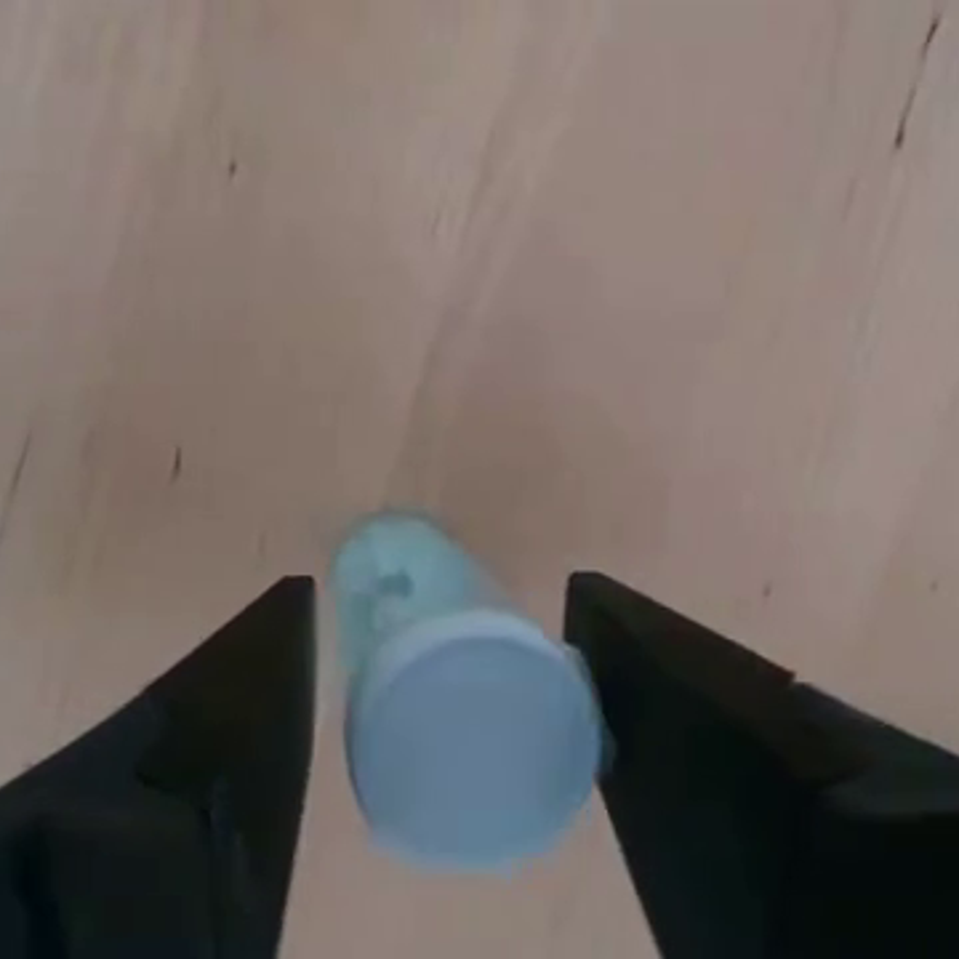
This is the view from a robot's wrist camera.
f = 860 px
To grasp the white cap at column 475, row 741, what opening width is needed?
24 mm.
